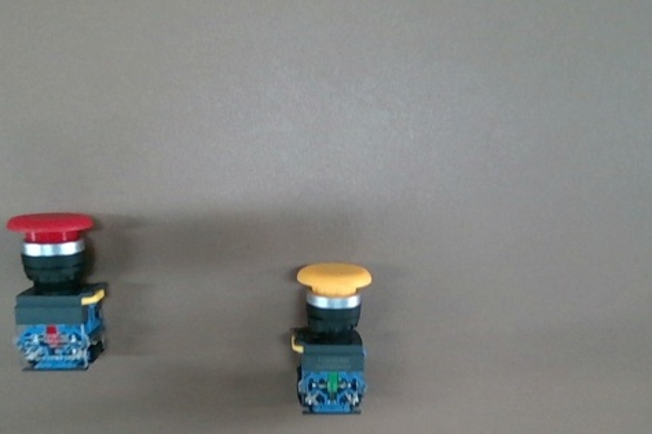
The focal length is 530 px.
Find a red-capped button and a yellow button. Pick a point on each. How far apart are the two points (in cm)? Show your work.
Red-capped button: at (40, 227), depth: about 25.7 cm
Yellow button: at (330, 280), depth: about 27.7 cm
Difference in the image plane: about 14.3 cm
Depth difference = 27.7 - 25.7 = 2.0 cm
Total distance = sqrt(difference in the image plane^2 + depth difference^2) = sqrt(14.3^2 + 2.0^2) = 14.4 cm
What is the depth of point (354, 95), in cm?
28.2
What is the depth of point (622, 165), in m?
0.30
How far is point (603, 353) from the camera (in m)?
0.33
